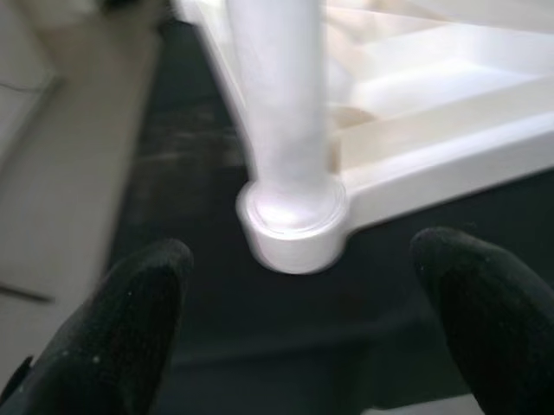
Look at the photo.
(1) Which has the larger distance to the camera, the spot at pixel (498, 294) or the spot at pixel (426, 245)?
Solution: The spot at pixel (426, 245)
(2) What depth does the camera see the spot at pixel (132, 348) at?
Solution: 65 mm
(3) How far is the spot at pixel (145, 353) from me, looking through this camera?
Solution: 68 mm
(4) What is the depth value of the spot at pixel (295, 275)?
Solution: 187 mm
